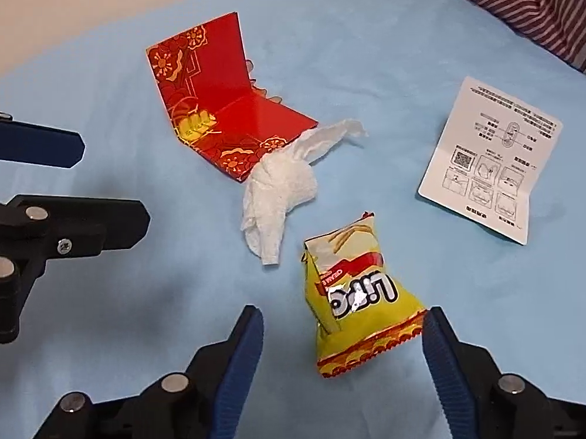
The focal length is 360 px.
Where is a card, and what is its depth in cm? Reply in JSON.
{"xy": [220, 106], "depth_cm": 29.7}
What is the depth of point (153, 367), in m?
0.17
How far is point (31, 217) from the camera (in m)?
0.07
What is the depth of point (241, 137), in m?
0.27
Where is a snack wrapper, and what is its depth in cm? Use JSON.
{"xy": [355, 299], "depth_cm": 18.2}
